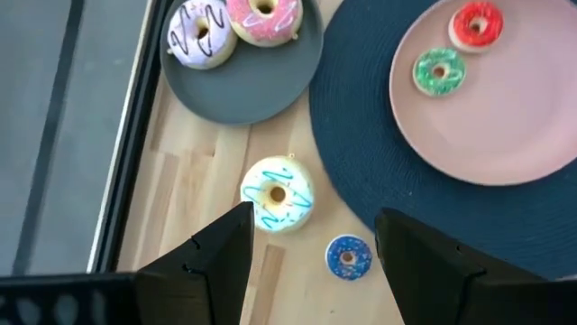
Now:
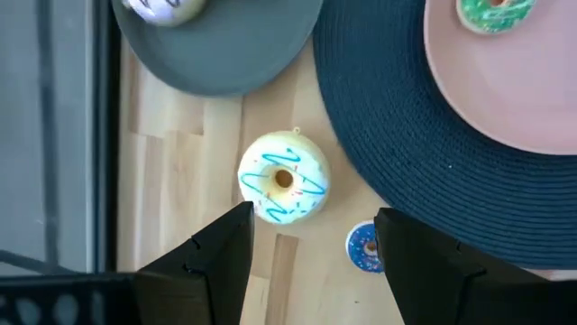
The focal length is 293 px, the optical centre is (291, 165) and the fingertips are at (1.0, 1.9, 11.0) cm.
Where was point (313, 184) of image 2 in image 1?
[301, 198]
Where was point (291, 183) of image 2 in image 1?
[283, 198]
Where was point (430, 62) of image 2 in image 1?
[393, 112]
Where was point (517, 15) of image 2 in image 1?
[453, 84]
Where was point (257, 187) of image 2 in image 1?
[255, 198]
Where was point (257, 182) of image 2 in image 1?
[256, 195]
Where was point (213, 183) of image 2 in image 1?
[216, 198]
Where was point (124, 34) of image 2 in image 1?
[164, 73]
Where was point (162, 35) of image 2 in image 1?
[193, 76]
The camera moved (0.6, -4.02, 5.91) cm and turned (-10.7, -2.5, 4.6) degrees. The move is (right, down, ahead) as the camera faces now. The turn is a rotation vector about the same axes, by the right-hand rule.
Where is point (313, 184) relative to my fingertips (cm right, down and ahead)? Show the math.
Match in image 1: (301, 198)
Lens distortion: small
Corrected for the turn = (301, 198) rotated by (10.7, 2.5, -4.6) degrees = (314, 142)
Disparity in y = 142 - 184 = -42 px
Pixels from centre = 142 - 165 = -23 px
Depth = (focal length * move down - pixels from centre * move ahead) / disparity = (293 * (-4.02) - (-23) * 5.91) / (-42) = (-1177.86 - (-135.93)) / (-42) = -1041.93 / (-42) = 24.8 cm
Right of the camera = (x - centre x) * depth / focal length = (313 - 291) * 24.8 / 293 = 1.9 cm
Down from the camera = (y - centre y) * depth / focal length = (184 - 165) * 24.8 / 293 = 1.6 cm
From the fingertips = (right, down, depth) - fingertips = (1.9, 1.6, 24.8) - (1.0, 1.9, 11.0) = (0.9, -0.3, 13.8) cm
Between the fingers? no
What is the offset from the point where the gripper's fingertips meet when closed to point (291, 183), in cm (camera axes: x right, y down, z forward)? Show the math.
Match in image 1: (283, 198)
Lens distortion: small
Corrected for the turn = (283, 198) rotated by (10.7, 2.5, -4.6) degrees = (296, 143)
Disparity in y = 143 - 183 = -40 px
Pixels from centre = 143 - 165 = -22 px
Depth = (focal length * move down - pixels from centre * move ahead) / disparity = (293 * (-4.02) - (-22) * 5.91) / (-40) = (-1177.86 - (-130.02)) / (-40) = -1047.84 / (-40) = 26.2 cm
Right of the camera = (x - centre x) * depth / focal length = (291 - 291) * 26.2 / 293 = 0.0 cm
Down from the camera = (y - centre y) * depth / focal length = (183 - 165) * 26.2 / 293 = 1.6 cm
From the fingertips = (right, down, depth) - fingertips = (0.0, 1.6, 26.2) - (1.0, 1.9, 11.0) = (-1.0, -0.3, 15.2) cm
Between the fingers? no
